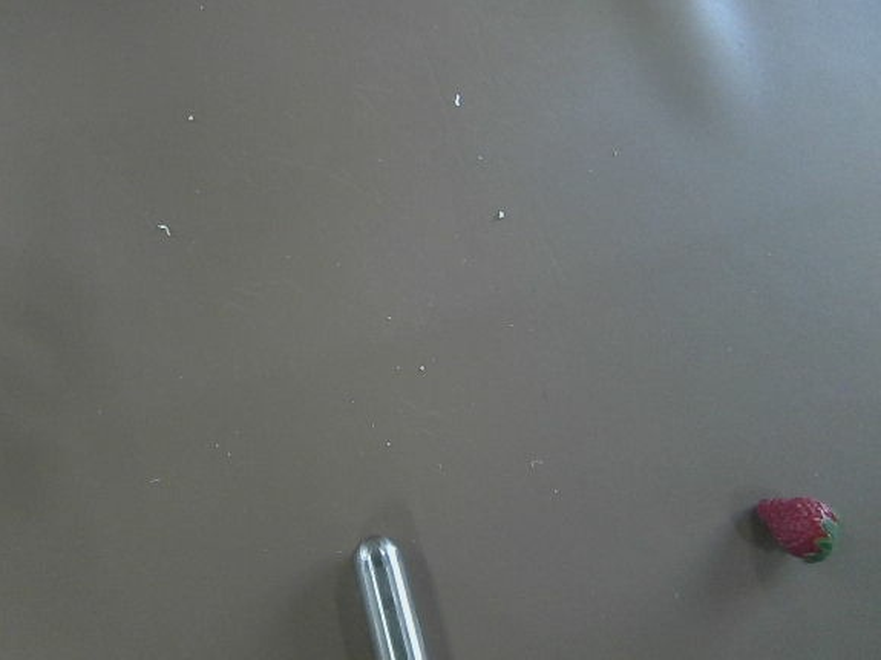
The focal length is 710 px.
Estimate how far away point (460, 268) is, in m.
0.379
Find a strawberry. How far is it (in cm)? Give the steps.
Location: (800, 522)
Opposite edges: (796, 498), (796, 555)
Span in the image = 555 − 498 = 57 px
Actual span ≈ 2.7 cm
Depth = focal length × actual span / span in the image = 710 × 2.7 / 57 = 33.6 cm
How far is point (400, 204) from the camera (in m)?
0.383
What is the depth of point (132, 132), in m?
0.369
